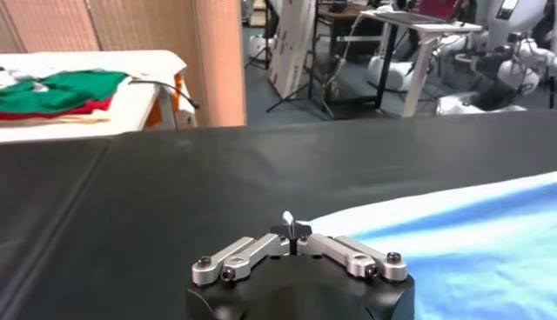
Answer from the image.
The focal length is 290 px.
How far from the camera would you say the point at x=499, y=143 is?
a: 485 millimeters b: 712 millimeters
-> a: 485 millimeters
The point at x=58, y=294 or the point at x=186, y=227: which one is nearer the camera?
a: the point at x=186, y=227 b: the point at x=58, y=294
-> b: the point at x=58, y=294
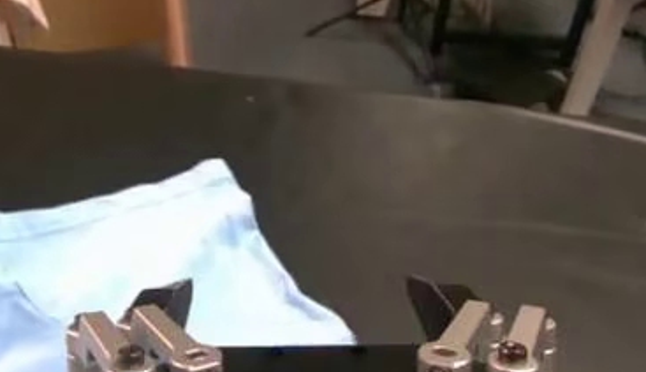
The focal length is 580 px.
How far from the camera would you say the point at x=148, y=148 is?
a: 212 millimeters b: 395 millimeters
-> b: 395 millimeters
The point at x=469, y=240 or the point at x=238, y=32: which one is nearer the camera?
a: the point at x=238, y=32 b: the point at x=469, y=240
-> b: the point at x=469, y=240
